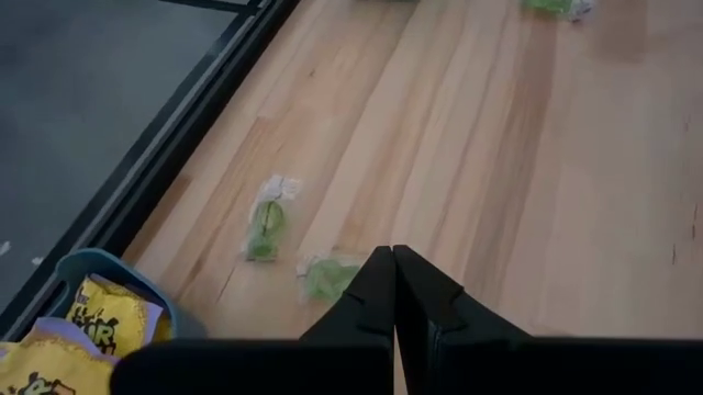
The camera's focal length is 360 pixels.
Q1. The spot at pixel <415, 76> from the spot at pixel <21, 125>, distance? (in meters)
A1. Around 2.032 m, point to point.

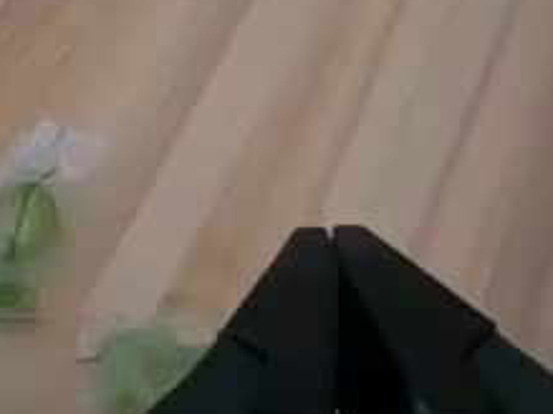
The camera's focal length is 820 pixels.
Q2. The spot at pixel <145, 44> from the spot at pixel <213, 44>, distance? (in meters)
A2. Around 0.026 m, point to point.

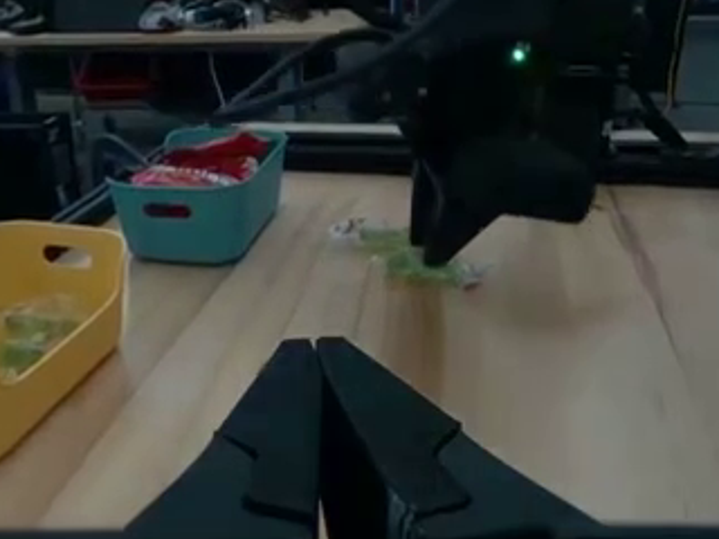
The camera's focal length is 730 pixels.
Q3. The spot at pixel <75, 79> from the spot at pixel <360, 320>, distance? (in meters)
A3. Around 3.320 m, point to point.

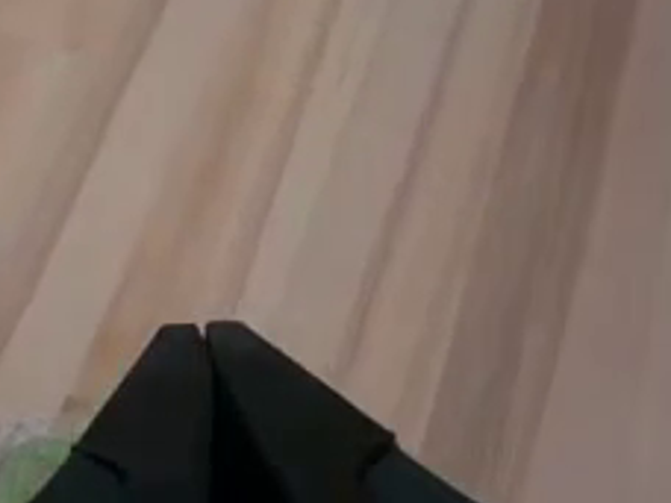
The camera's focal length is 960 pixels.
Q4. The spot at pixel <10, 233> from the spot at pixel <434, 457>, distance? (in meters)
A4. Around 0.134 m, point to point.

